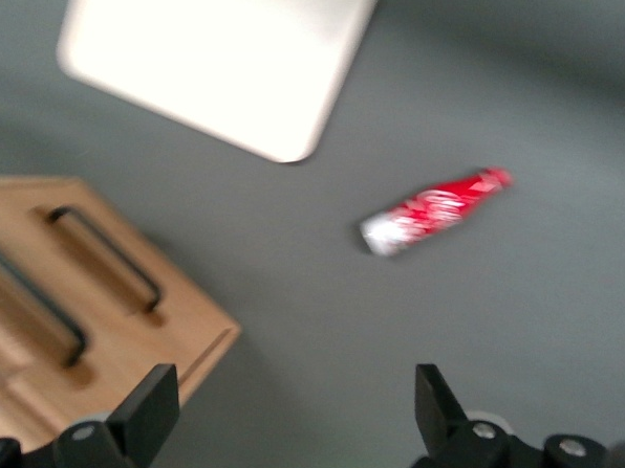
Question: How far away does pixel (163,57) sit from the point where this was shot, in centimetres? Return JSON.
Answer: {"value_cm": 56.1}

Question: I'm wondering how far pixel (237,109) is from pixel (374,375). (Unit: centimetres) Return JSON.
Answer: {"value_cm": 43.4}

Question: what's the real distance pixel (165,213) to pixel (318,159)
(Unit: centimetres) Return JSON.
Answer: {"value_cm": 24.0}

